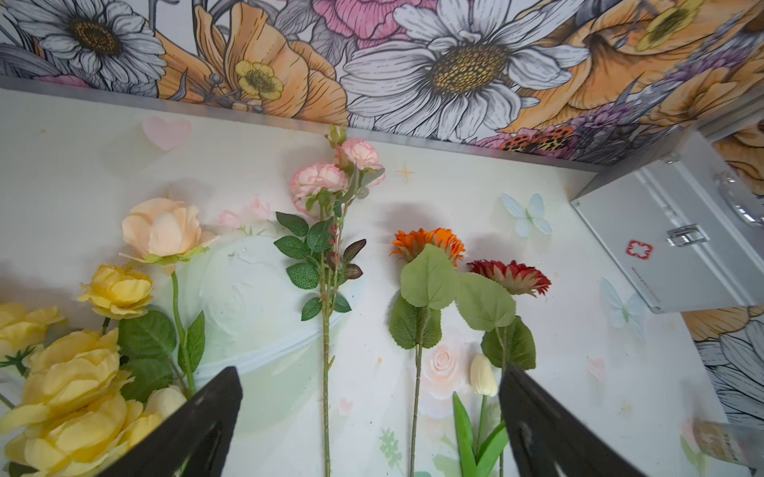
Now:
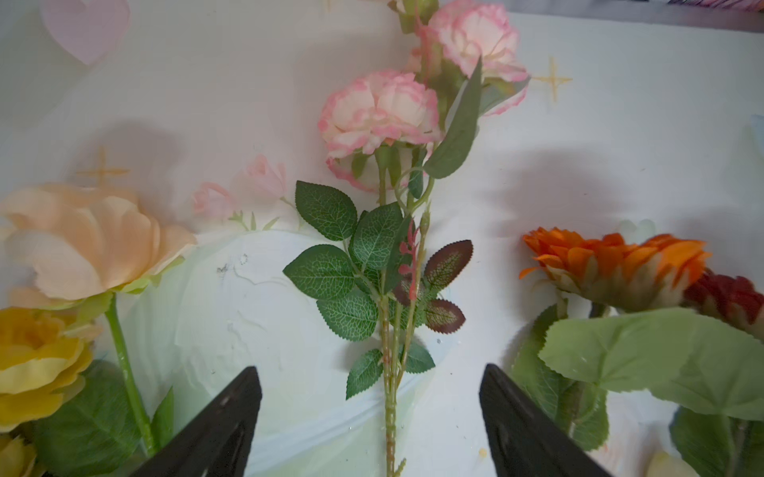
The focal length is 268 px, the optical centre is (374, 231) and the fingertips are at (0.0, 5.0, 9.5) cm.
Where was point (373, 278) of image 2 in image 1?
[317, 257]
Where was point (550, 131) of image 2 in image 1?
[406, 195]
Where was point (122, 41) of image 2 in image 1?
[186, 141]
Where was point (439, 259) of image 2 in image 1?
[350, 248]
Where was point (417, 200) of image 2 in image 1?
[339, 218]
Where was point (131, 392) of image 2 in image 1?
[173, 319]
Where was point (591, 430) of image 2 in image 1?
[432, 335]
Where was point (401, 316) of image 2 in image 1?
[331, 277]
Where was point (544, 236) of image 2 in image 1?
[397, 234]
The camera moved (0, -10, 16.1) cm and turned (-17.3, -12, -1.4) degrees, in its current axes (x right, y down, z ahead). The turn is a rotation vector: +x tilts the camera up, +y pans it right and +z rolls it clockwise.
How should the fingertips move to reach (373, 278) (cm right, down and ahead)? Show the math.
Same point in image 1: (317, 257)
Lens distortion: small
With the camera's turn undone = (317, 257) rotated by (17.3, 12, 1.4) degrees = (374, 175)
Parallax in y = 175 - 278 = -103 px
Pixels from centre = 175 - 231 = -56 px
Depth = (focal length * move down - pixels from centre * move ahead) / parallax = (268 * (-10) - (-56) * 16.1) / (-103) = (-2680 - (-901.6)) / (-103) = -1778.4 / (-103) = 17.3 cm
Right of the camera = (x - centre x) * depth / focal length = (373 - 374) * 17.3 / 268 = -0.1 cm
Down from the camera = (y - centre y) * depth / focal length = (278 - 231) * 17.3 / 268 = 3.0 cm
Offset = (right, down, depth) - fingertips = (-0.1, 3.0, 17.3) - (0.0, 5.0, 9.5) = (-0.1, -2.0, 7.8) cm
Between the fingers? no
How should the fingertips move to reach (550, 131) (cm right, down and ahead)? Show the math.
Same point in image 1: (406, 195)
Lens distortion: small
With the camera's turn undone = (406, 195) rotated by (17.3, 12, 1.4) degrees = (474, 103)
Parallax in x = 474 - 550 = -76 px
Pixels from centre = 474 - 374 = 100 px
Depth = (focal length * move right - pixels from centre * move ahead) / parallax = (268 * 0 - 100 * 16.1) / (-76) = (0 - 1610) / (-76) = -1610 / (-76) = 21.2 cm
Right of the camera ≈ 14.0 cm
Down from the camera ≈ -7.4 cm
Offset = (right, down, depth) - fingertips = (14.0, -7.4, 21.2) - (0.0, 5.0, 9.5) = (14.0, -12.4, 11.7) cm
Between the fingers? no
